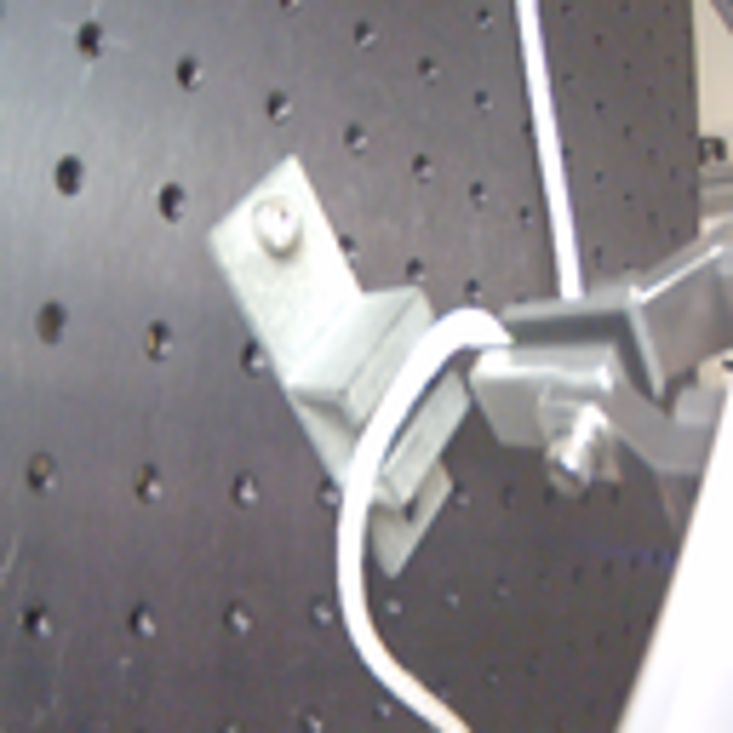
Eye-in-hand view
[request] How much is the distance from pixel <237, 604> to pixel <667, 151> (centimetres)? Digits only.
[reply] 26.3
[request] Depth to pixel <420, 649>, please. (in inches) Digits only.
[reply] 7.0
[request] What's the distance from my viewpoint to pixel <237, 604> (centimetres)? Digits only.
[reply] 14.6
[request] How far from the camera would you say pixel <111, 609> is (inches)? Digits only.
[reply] 4.9
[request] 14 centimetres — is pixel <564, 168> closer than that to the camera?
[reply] No
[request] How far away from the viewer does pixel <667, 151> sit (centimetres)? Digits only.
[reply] 27.9
